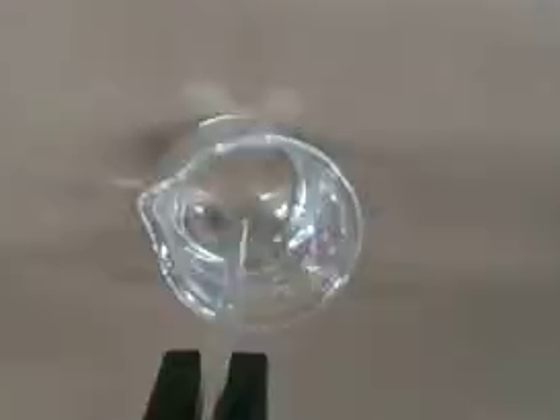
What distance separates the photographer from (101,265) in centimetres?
29.6

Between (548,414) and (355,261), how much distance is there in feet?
0.362

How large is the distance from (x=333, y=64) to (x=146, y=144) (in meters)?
0.075

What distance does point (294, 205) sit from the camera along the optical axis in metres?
0.294

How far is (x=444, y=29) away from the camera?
0.970 ft

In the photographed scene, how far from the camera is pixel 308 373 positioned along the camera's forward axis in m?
0.321

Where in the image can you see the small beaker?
(249, 220)

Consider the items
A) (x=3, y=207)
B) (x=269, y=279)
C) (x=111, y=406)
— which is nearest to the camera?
(x=269, y=279)

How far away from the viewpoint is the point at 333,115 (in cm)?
29.7

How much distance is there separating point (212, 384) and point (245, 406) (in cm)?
19.0

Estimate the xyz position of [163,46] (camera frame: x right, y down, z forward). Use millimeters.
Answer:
(-42, -59, 280)

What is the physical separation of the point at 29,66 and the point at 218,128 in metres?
0.070

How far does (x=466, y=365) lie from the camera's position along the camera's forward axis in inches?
13.05

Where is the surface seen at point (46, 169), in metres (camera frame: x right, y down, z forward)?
(-0.084, -0.015, 0.284)

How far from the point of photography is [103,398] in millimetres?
309

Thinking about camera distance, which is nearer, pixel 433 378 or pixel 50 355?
pixel 50 355

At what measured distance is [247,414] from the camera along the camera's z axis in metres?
0.128
